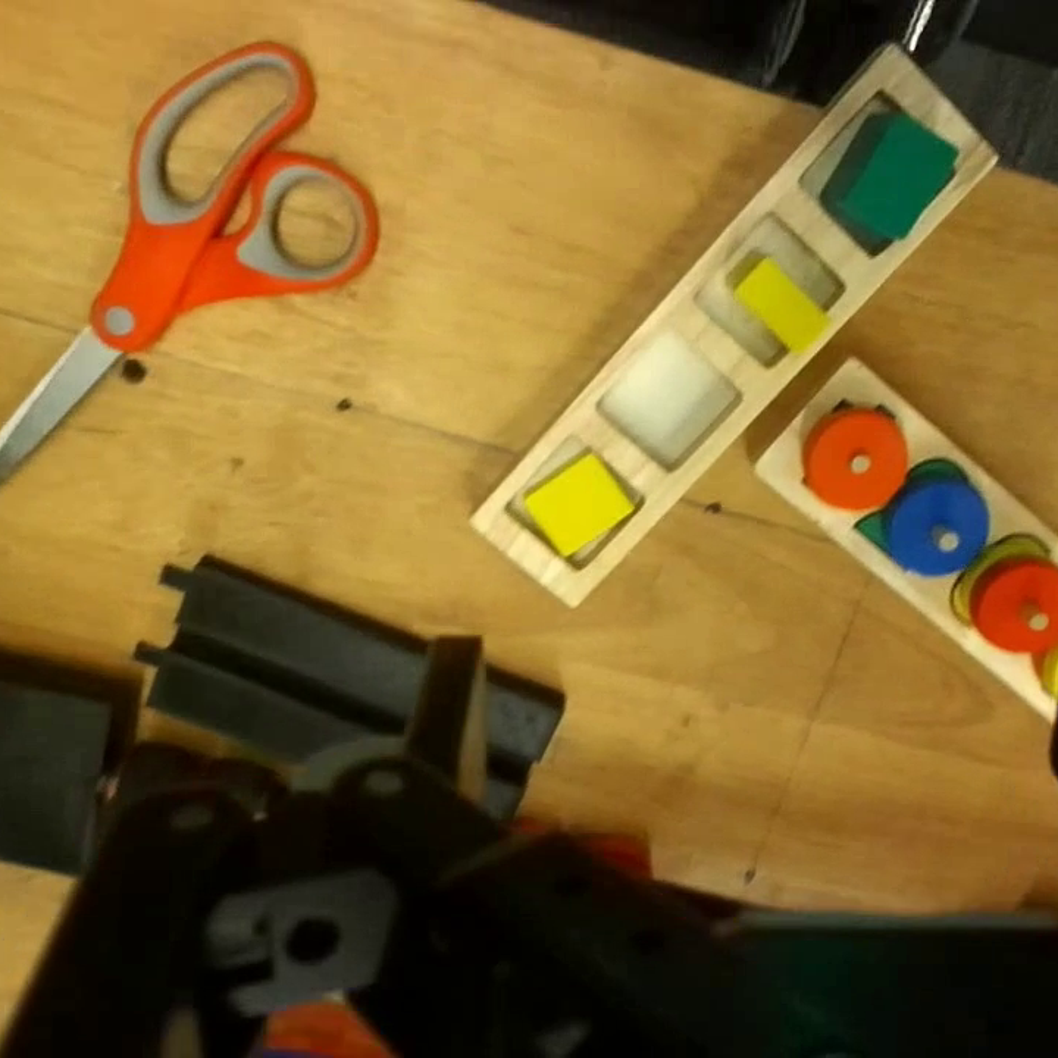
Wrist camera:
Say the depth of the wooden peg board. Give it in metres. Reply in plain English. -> From the viewpoint of this photo, the wooden peg board is 0.411 metres away.
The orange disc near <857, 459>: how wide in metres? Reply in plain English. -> Width-wise, the orange disc near <857, 459> comes in at 0.038 metres.
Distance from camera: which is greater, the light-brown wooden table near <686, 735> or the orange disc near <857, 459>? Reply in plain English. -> Of the pair the light-brown wooden table and the orange disc near <857, 459>, the one farther out is the light-brown wooden table.
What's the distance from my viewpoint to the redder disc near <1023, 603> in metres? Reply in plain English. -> The redder disc near <1023, 603> has a depth from the camera of 0.396 metres.
